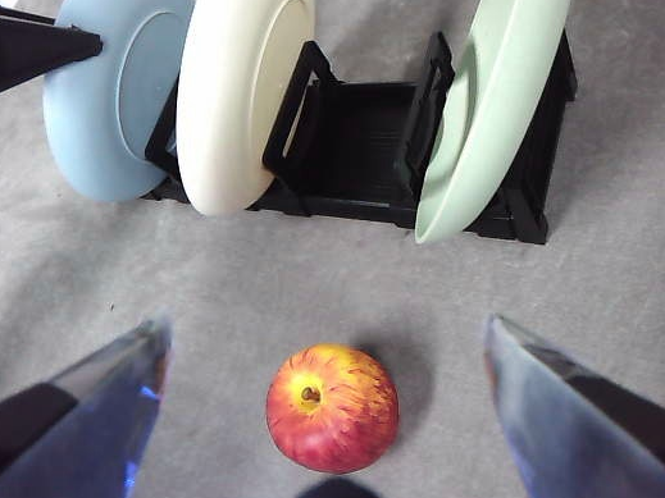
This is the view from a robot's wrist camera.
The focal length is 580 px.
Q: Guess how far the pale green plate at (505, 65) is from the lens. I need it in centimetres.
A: 22.6 centimetres from the camera.
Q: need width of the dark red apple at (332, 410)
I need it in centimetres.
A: I'd put it at 7.7 centimetres.
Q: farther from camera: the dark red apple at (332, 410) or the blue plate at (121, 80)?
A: The blue plate is the more distant one.
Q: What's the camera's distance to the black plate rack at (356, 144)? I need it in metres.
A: Maybe 0.459 metres.
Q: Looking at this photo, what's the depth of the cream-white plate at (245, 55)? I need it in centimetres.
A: Roughly 32.3 centimetres from the viewpoint.
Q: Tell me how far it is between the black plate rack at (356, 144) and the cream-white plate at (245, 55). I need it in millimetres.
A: Approximately 156 millimetres.
